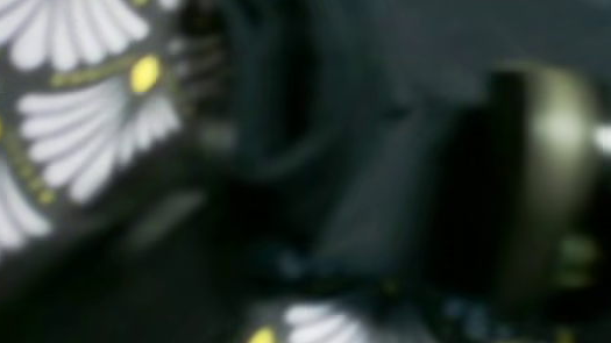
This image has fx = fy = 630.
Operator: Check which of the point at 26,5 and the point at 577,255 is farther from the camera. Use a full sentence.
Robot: Checking the point at 26,5 against the point at 577,255, the farther from the camera turns out to be the point at 26,5.
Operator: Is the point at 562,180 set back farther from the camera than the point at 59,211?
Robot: No.
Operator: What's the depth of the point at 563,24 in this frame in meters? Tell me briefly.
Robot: The point at 563,24 is at a depth of 0.12 meters.
